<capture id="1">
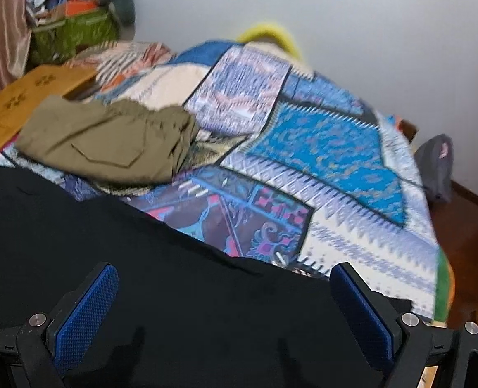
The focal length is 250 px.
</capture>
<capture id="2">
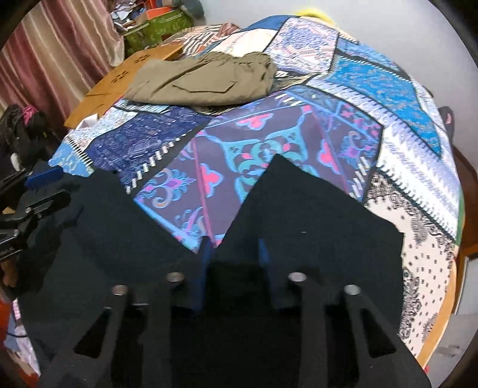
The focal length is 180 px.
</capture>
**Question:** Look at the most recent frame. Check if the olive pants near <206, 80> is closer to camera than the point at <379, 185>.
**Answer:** No.

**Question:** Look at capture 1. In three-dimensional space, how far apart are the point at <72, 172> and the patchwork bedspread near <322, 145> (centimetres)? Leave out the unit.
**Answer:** 39.1

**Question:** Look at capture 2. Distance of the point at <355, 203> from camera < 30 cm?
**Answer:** Yes.

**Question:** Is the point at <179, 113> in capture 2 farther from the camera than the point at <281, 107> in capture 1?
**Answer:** No.

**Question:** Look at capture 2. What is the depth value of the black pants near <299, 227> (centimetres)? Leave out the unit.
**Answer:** 14.7

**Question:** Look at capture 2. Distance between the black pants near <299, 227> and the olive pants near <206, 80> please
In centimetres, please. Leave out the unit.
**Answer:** 28.8

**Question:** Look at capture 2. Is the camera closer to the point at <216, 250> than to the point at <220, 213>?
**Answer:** Yes.

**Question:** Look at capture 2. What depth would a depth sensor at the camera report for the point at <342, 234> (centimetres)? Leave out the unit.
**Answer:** 14.3

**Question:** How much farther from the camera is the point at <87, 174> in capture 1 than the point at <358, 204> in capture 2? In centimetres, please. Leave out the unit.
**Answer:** 15.0

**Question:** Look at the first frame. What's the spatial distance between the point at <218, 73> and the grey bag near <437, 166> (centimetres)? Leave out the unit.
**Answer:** 132.3

